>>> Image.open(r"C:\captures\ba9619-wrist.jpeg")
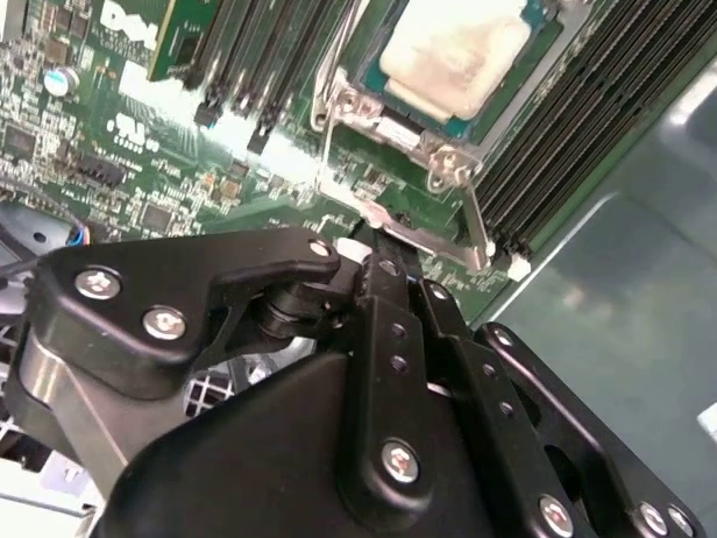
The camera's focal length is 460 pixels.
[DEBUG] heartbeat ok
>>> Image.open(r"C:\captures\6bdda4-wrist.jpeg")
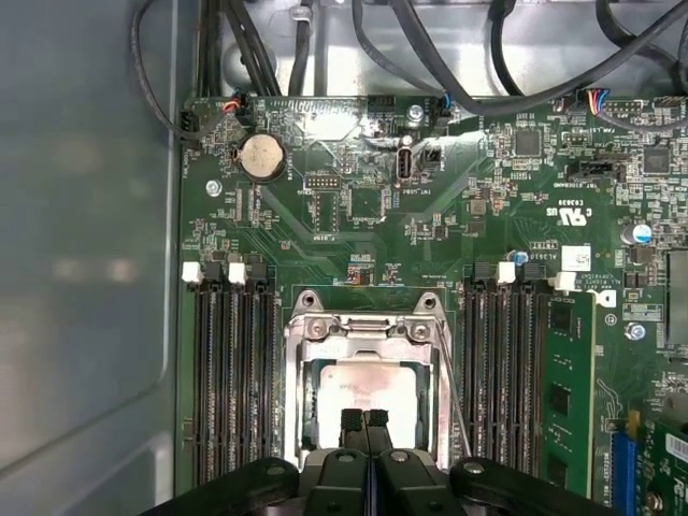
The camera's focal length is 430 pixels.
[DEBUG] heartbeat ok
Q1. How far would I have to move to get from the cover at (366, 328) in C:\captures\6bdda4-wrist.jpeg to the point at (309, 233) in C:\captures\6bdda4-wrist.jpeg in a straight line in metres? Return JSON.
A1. {"answer_m": 0.051}

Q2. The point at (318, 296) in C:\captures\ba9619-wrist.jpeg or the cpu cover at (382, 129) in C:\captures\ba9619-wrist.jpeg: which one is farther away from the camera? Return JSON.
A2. {"answer": "cpu cover at (382, 129) in C:\\captures\\ba9619-wrist.jpeg"}

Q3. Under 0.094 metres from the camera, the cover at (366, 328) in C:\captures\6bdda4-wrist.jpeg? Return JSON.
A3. {"answer": false}

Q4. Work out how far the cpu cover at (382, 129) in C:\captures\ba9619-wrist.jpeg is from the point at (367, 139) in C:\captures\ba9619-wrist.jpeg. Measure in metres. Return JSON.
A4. {"answer_m": 0.009}

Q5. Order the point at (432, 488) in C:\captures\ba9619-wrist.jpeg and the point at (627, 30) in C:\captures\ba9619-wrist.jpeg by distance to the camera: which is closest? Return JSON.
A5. {"answer": "point at (432, 488) in C:\\captures\\ba9619-wrist.jpeg"}

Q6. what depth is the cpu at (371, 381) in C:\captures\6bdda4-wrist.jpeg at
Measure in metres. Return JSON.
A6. {"answer_m": 0.189}

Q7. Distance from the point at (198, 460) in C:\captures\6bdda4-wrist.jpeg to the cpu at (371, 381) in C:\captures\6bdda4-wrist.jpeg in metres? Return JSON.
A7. {"answer_m": 0.091}

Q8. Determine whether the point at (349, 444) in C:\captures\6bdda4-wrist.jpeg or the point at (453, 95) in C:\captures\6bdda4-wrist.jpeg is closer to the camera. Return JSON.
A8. {"answer": "point at (349, 444) in C:\\captures\\6bdda4-wrist.jpeg"}

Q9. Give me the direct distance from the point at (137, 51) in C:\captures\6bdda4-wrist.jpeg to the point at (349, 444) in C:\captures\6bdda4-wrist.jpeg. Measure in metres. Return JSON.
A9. {"answer_m": 0.164}

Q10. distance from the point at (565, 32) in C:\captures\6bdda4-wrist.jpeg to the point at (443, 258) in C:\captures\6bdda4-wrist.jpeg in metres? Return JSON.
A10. {"answer_m": 0.130}

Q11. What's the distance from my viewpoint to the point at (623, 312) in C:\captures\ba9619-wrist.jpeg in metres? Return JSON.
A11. {"answer_m": 0.170}

